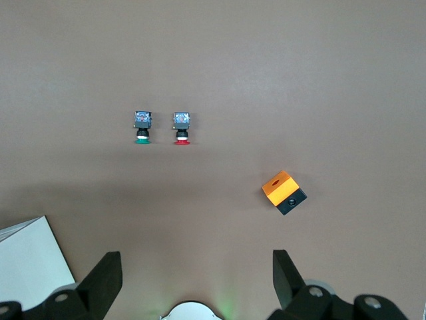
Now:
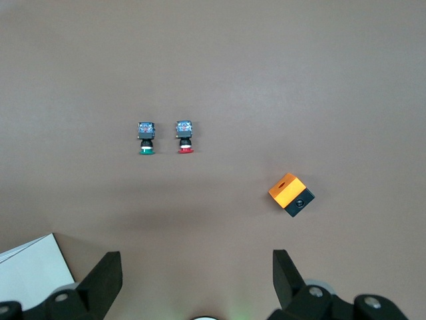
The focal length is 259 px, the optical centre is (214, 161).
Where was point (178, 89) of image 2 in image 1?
[177, 79]
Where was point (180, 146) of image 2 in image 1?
[177, 137]
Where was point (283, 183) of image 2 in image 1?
[277, 181]
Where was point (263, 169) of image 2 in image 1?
[258, 165]
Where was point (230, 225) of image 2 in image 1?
[222, 217]
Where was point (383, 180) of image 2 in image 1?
[374, 183]
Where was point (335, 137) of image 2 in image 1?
[333, 137]
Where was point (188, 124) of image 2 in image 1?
[186, 115]
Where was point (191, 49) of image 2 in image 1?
[193, 37]
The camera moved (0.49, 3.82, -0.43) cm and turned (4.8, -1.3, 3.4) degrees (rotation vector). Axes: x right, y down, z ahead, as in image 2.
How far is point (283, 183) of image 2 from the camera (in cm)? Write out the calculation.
Match in image 1: (277, 181)
Lens distortion: small
With the camera's turn undone = (277, 181) rotated by (-4.8, 1.3, -3.4) degrees = (286, 199)
Disparity in y = 199 - 183 = 16 px
Pixels from centre = 199 - 161 = 38 px
Depth = (focal length · move down - pixels from centre · move ahead) / disparity = (259 · 3.82 - 38 · (-0.43)) / 16 = (989.38 - (-16.34)) / 16 = 1005.72 / 16 = 62.9 cm
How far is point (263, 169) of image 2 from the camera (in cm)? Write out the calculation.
Match in image 1: (258, 165)
Lens distortion: small
With the camera's turn undone = (258, 165) rotated by (-4.8, 1.3, -3.4) degrees = (265, 184)
Disparity in y = 184 - 169 = 15 px
Pixels from centre = 184 - 161 = 23 px
Depth = (focal length · move down - pixels from centre · move ahead) / disparity = (259 · 3.82 - 23 · (-0.43)) / 15 = (989.38 - (-9.89)) / 15 = 999.27 / 15 = 66.6 cm
